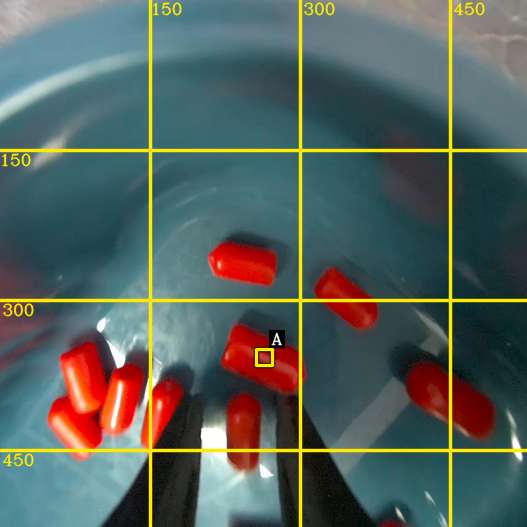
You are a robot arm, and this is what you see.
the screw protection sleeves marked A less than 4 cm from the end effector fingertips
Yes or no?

yes

